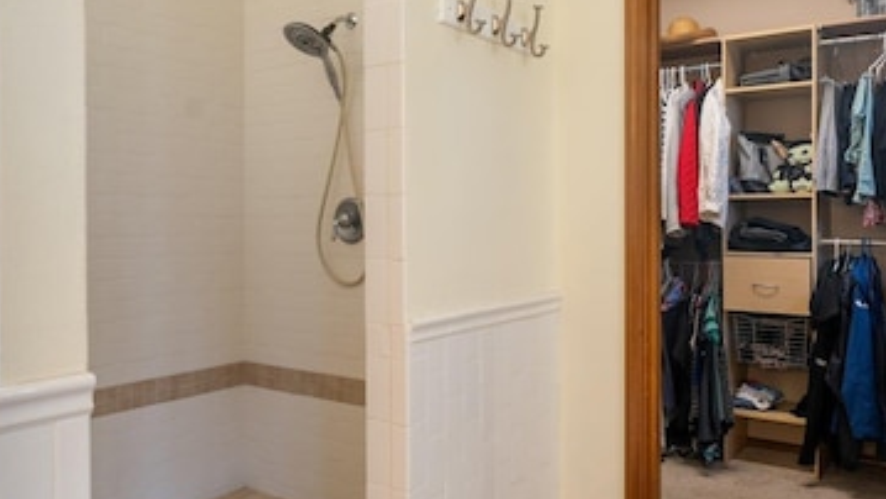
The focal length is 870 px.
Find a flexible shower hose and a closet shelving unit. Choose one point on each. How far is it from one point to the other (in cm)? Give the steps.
Flexible shower hose: pixel (329, 181), depth ~ 301.5 cm
Closet shelving unit: pixel (820, 218), depth ~ 367.3 cm
Offset across the image ~ 195.6 cm
Depth offset = 367.3 - 301.5 = 65.8 cm
Straight-line distance = sqrt(offset across the image**2 + depth offset**2) = sqrt(195.6**2 + 65.8**2) = 206.4 cm
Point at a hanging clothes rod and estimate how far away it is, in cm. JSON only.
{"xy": [874, 35], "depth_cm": 349.8}
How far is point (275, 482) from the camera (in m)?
3.131
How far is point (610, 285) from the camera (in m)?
2.418
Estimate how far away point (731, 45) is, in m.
3.735
